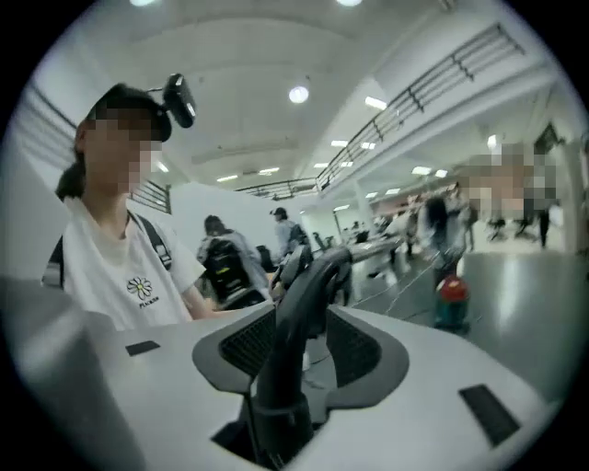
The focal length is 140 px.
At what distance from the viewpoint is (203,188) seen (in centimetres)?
353.9

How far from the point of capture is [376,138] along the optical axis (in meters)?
2.948

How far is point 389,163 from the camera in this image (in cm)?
282.0

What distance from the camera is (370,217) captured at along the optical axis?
3984 mm

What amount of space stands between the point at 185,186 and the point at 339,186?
5.099m

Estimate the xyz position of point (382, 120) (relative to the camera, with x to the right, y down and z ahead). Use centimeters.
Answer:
(205.9, -288.6, 251.8)

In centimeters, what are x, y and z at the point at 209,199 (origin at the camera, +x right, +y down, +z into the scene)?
(-261.1, -111.3, 355.3)

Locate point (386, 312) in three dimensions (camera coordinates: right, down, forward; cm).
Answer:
(110.2, 94.3, 144.8)

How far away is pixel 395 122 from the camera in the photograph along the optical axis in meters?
2.249

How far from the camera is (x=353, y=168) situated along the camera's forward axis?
12.335 feet

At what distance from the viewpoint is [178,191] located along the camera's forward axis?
3279 millimetres

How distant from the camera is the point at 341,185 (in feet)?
15.159

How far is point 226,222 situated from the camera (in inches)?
143.41
